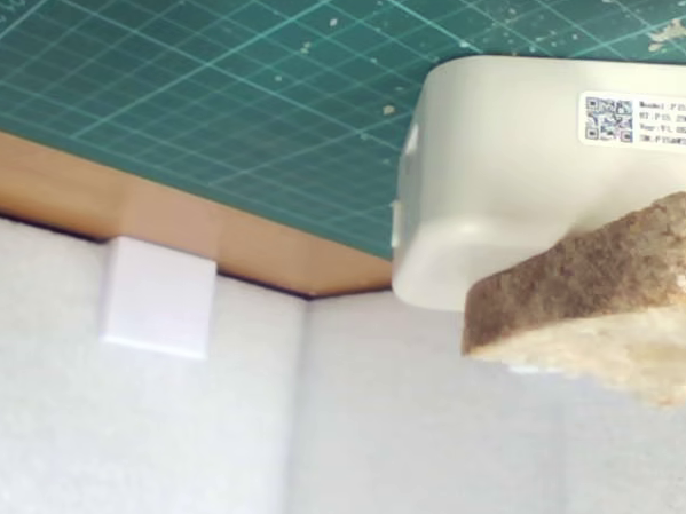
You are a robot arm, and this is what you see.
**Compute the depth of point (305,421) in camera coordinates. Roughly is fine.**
24 in

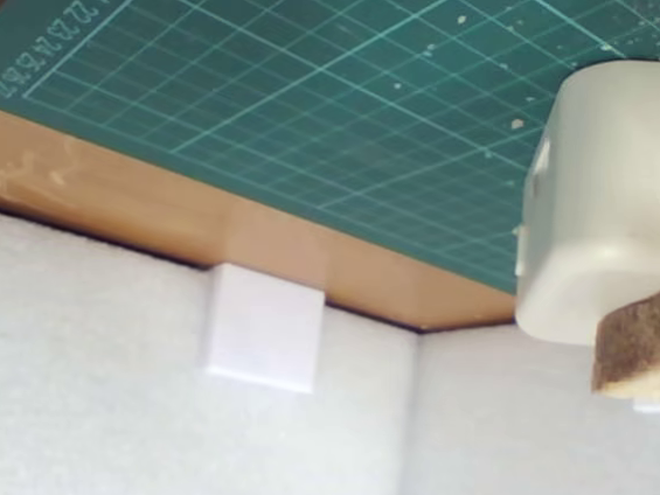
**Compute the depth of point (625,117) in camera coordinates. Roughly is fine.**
10 in

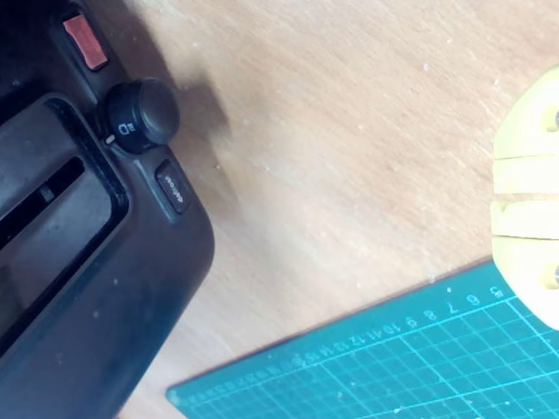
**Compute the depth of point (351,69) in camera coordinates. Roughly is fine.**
11 in

